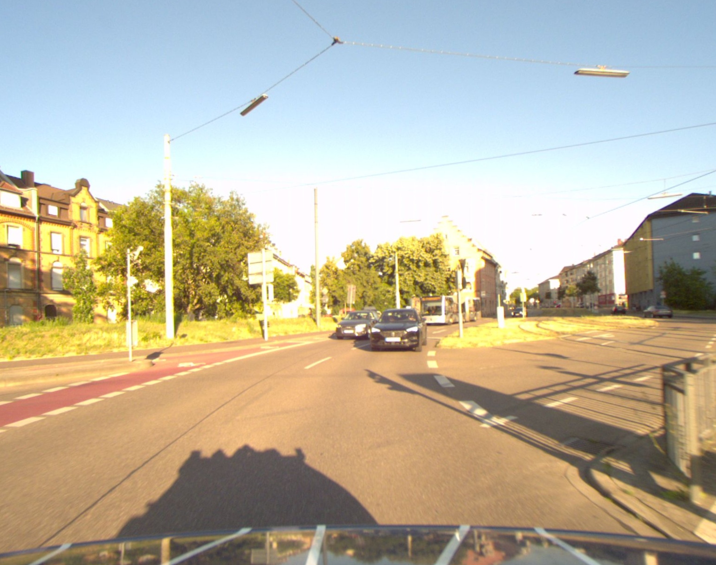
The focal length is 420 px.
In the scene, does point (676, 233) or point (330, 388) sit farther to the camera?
point (676, 233)

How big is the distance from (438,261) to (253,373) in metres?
68.0

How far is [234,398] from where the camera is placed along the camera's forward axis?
8.08 m

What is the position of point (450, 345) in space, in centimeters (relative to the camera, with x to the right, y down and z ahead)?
(363, 259, 1726)

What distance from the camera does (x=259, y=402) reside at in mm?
7611

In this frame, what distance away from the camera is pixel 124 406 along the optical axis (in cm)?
731

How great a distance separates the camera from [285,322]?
30.4 metres

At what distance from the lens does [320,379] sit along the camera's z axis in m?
10.1

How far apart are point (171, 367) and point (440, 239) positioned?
7044 cm

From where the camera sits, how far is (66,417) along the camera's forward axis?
21.1 feet

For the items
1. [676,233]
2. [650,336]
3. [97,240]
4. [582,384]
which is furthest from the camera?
[676,233]

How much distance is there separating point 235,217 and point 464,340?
21011 millimetres

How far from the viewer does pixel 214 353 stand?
53.3ft

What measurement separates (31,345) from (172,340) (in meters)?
5.72

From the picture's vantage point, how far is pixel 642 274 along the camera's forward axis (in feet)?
265

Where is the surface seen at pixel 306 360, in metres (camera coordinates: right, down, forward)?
(-1.76, 2.58, 13.64)

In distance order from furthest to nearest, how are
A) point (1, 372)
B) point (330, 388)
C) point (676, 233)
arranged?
point (676, 233), point (1, 372), point (330, 388)

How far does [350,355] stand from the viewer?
15.4 meters

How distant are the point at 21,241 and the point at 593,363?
42.6 m

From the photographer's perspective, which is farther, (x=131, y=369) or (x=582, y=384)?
(x=131, y=369)

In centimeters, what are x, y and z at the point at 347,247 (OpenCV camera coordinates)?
(-244, -636, 8072)

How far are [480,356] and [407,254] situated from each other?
199ft
